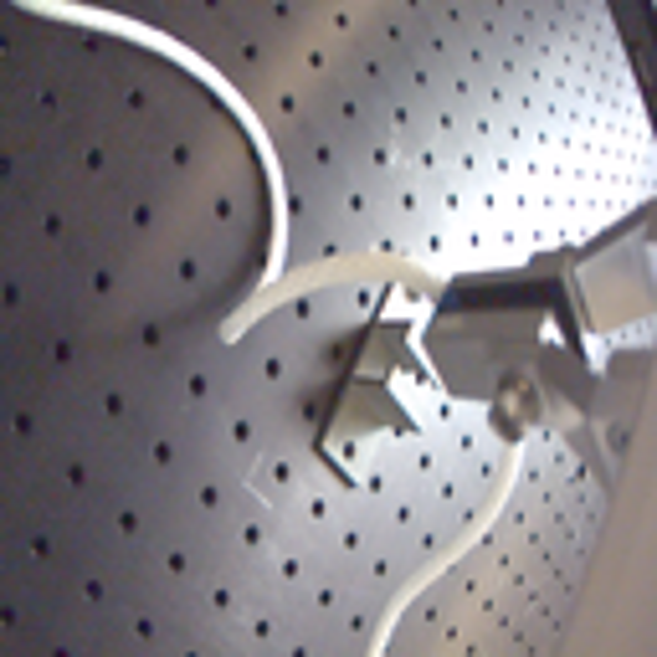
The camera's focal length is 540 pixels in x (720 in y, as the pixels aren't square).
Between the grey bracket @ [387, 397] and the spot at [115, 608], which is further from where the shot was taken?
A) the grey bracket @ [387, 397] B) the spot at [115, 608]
A) the grey bracket @ [387, 397]

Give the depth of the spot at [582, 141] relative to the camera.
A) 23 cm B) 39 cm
B) 39 cm

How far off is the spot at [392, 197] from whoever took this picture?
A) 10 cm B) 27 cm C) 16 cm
B) 27 cm

